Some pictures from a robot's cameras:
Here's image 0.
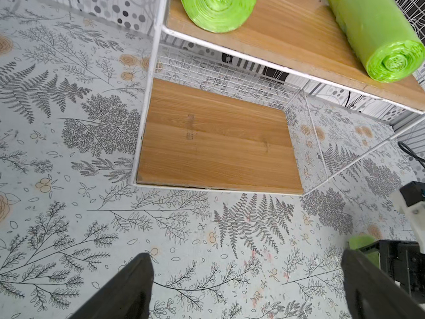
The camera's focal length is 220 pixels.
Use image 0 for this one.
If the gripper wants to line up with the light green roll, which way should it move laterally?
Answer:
right
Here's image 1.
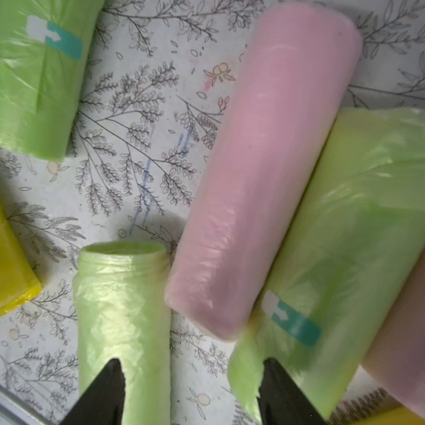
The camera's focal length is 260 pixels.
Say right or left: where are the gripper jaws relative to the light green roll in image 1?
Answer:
right
